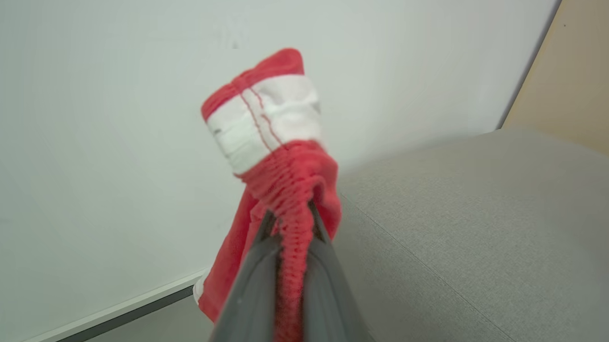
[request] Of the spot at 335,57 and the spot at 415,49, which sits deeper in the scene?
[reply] the spot at 415,49
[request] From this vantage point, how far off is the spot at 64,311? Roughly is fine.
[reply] 50 cm
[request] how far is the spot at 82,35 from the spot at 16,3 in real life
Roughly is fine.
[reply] 7 cm
